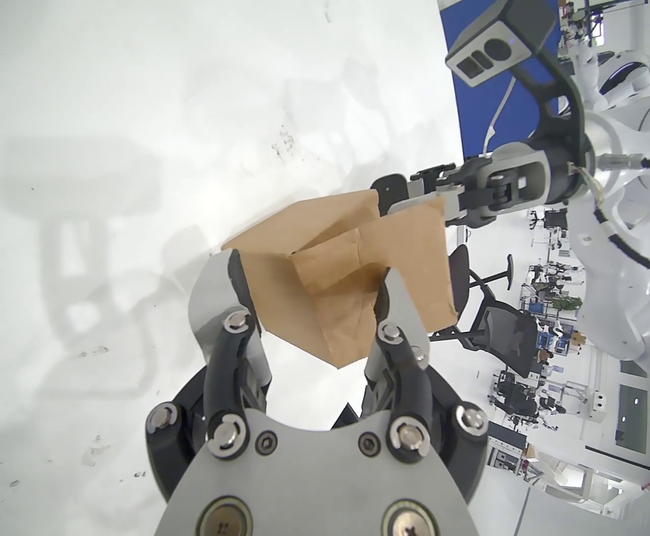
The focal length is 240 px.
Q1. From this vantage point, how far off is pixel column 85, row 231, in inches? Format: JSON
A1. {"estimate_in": 4.7}

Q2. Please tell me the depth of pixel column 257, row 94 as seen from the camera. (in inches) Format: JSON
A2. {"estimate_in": 6.9}

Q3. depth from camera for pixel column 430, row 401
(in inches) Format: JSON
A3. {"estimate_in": 2.7}

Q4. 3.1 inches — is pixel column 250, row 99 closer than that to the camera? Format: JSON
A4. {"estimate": false}

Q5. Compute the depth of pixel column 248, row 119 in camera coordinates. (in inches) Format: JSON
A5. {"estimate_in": 6.8}

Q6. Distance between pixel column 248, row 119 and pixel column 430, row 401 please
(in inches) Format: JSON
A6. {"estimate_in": 7.9}

